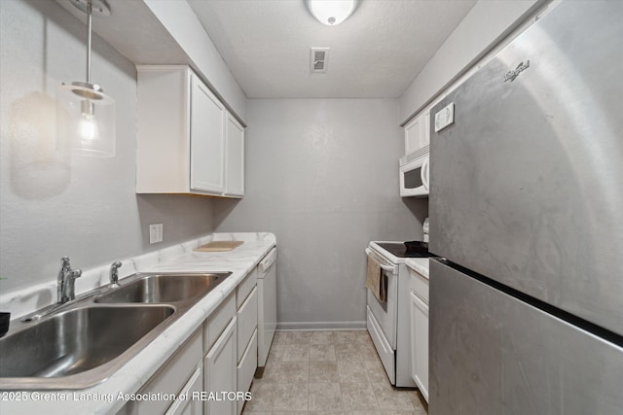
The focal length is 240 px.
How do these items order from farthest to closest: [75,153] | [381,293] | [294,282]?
1. [294,282]
2. [381,293]
3. [75,153]

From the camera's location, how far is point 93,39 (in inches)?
45.8

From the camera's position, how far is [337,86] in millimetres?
2361

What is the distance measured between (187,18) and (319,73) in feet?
3.58

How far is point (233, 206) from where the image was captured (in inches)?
102

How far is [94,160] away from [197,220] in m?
1.10

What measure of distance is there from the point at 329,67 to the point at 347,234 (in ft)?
5.22

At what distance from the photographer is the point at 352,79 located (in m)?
2.22

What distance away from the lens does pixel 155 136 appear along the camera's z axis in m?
1.46

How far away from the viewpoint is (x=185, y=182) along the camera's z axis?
1.45 metres

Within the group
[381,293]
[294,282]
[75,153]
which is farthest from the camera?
[294,282]

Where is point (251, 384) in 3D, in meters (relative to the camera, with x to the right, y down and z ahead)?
(-0.44, 1.29, 1.77)

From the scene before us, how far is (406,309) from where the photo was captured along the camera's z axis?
1693 mm

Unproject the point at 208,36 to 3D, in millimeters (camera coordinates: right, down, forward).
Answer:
(-704, -1174, 1665)

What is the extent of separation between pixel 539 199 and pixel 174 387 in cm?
108

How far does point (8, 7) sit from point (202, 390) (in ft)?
5.05

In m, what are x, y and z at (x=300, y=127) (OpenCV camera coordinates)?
(-0.12, -0.86, 2.60)

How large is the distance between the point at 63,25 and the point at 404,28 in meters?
1.80

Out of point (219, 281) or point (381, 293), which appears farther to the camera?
point (381, 293)

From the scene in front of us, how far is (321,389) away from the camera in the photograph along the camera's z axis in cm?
173

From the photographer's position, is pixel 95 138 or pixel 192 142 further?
pixel 192 142

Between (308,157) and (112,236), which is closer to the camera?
(112,236)

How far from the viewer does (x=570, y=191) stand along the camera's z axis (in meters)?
0.42
